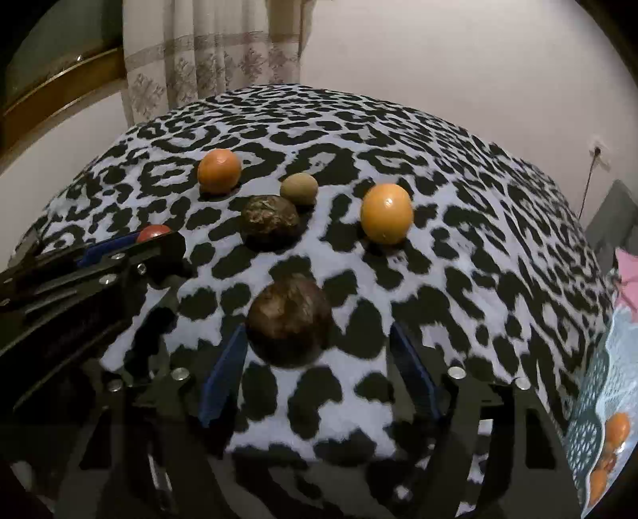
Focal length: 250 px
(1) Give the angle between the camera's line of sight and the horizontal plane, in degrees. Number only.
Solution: 53
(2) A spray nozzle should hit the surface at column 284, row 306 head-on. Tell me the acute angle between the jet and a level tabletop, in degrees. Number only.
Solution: 77
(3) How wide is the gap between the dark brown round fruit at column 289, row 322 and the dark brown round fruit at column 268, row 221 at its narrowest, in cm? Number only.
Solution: 4.1
